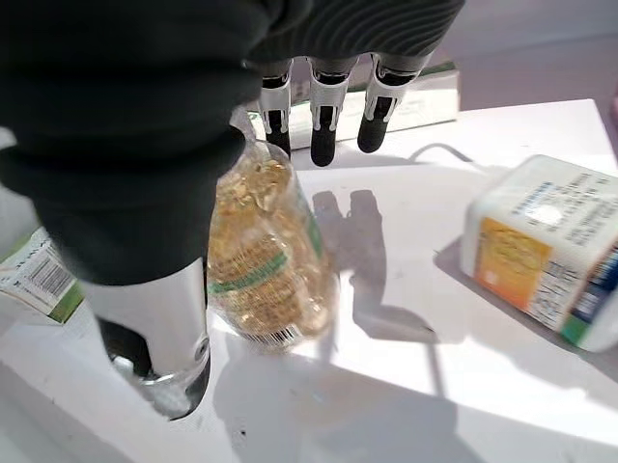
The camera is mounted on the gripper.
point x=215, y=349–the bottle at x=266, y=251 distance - 6.6 centimeters
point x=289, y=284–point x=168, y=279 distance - 5.7 centimeters
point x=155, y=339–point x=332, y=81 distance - 10.4 centimeters
